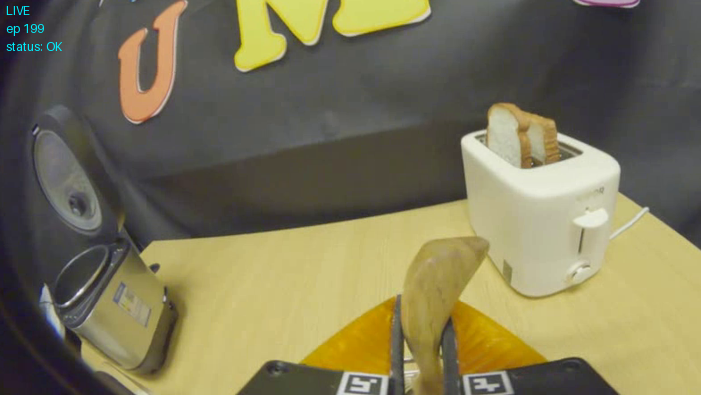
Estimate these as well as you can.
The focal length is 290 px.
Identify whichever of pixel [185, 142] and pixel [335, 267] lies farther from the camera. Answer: Pixel [185, 142].
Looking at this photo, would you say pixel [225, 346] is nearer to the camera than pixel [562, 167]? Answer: No.
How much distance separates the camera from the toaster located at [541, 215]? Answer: Approx. 20.9 cm.
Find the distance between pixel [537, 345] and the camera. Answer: Approx. 20.0 cm.
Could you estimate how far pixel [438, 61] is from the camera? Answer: Approx. 35.7 cm.
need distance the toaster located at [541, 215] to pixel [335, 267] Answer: Approx. 30.4 cm.
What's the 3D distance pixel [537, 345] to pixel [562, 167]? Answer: Approx. 19.5 cm.
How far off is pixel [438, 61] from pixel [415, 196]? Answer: Approx. 26.0 cm.
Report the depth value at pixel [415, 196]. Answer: Approx. 50.4 cm.
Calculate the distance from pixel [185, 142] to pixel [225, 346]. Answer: Approx. 46.4 cm.
